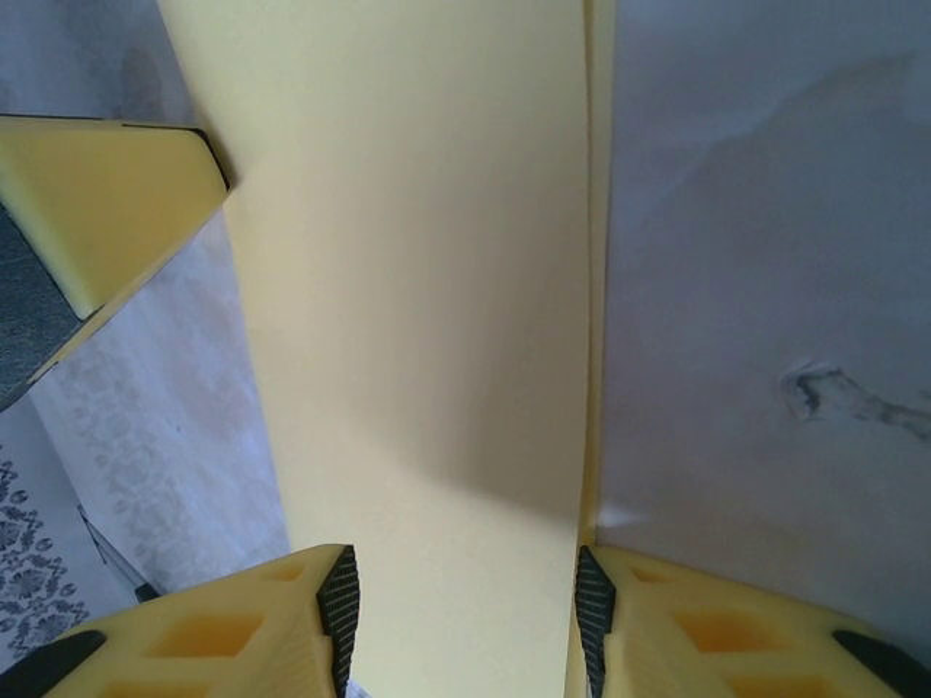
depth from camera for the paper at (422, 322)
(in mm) Approx. 98 mm
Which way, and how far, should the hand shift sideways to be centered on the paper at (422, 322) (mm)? 8 mm left
